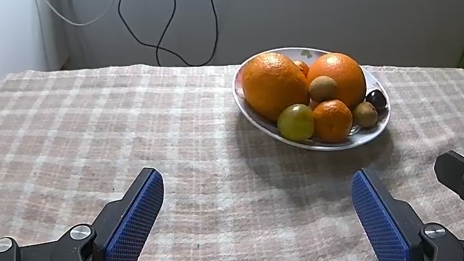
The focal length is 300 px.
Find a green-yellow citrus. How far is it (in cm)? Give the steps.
Location: (295, 122)
Edges: (295, 104), (295, 141)
Apparent span = 141 - 104 = 37 px
True span ~ 3.3 cm
Depth = focal length * true span / apparent span = 300 * 3.3 / 37 = 26.8 cm
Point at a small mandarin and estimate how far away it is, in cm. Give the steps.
Location: (332, 119)
Edges: (331, 100), (334, 143)
Apparent span = sqrt((334 - 331)**2 + (143 - 100)**2) = 43 px
True span ~ 4.0 cm
Depth = focal length * true span / apparent span = 300 * 4.0 / 43 = 27.9 cm
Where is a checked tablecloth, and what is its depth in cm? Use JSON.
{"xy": [94, 138], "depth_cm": 28.2}
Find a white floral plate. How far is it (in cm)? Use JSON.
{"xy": [379, 126], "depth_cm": 28.5}
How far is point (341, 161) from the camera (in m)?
0.287
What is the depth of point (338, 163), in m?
0.285
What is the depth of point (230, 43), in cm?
70.1
